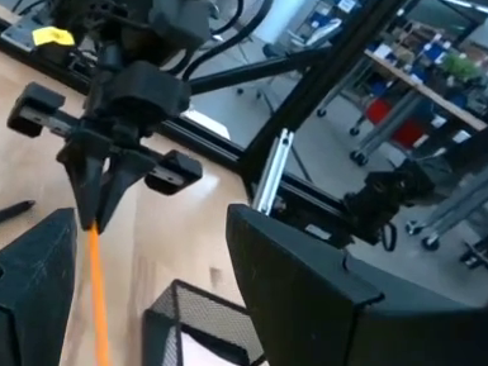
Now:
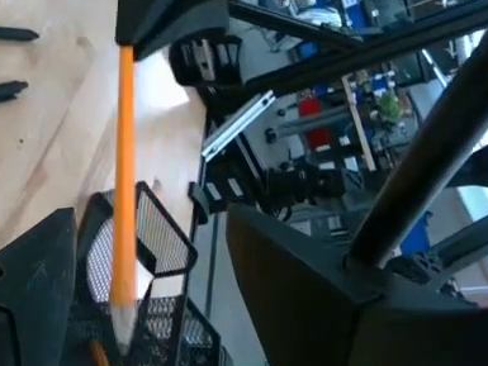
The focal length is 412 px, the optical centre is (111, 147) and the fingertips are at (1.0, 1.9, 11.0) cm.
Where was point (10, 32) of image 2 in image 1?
[8, 211]
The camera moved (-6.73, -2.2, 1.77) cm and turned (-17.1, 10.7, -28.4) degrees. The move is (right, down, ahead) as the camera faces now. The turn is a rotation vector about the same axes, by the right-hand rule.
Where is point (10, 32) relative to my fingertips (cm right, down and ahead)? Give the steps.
Same point in image 1: (8, 211)
Lens distortion: small
With the camera's turn undone = (8, 211) rotated by (17.1, -10.7, 28.4) degrees = (-67, 10)
Shift in x = -67 - 10 = -77 px
Pixels from centre = -67 - 111 = -178 px
Depth = (focal length × move right - pixels from centre × move ahead) / shift = (412 × (-6.73) - (-178) × 1.77) / (-77) = (-2772.76 - (-315.06)) / (-77) = -2457.7 / (-77) = 31.9 cm
Right of the camera = (x - centre x) × depth / focal length = (10 - 111) × 31.9 / 412 = -7.8 cm
Down from the camera = (y - centre y) × depth / focal length = (32 - 147) × 31.9 / 412 = -8.9 cm
Offset = (right, down, depth) - fingertips = (-7.8, -8.9, 31.9) - (1.0, 1.9, 11.0) = (-8.8, -10.8, 20.9) cm
Between the fingers? no
